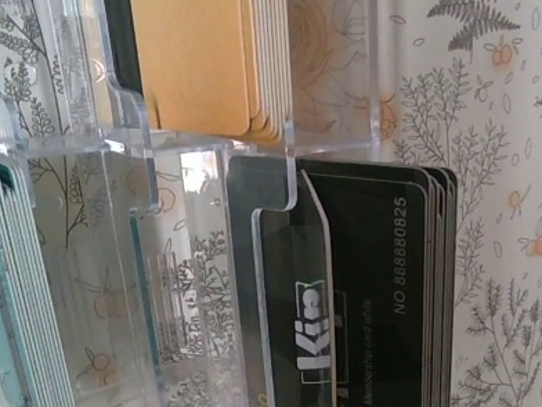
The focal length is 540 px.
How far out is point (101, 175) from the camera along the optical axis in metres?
0.195

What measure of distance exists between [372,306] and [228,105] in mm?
54

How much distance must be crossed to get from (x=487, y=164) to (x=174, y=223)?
6.56 inches

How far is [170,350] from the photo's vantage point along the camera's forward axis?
219 millimetres

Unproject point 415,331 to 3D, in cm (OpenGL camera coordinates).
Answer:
(3.2, -2.8, -11.5)

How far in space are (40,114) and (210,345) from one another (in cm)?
10.9

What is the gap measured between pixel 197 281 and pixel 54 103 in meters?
0.083

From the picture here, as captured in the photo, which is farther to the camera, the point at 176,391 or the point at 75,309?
the point at 176,391

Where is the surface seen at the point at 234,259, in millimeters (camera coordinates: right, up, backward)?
(-9, -15, -141)

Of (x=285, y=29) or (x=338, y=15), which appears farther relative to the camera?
(x=338, y=15)

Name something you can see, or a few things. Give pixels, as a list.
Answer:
- clear rack [90,249]

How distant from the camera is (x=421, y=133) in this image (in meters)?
0.252

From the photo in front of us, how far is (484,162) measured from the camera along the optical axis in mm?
275

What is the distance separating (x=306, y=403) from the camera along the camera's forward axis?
13.3cm

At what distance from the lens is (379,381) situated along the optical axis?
12.5cm

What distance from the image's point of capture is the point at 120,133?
0.194m

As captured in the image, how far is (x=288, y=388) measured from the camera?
0.448 ft

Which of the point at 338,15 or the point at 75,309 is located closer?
the point at 75,309
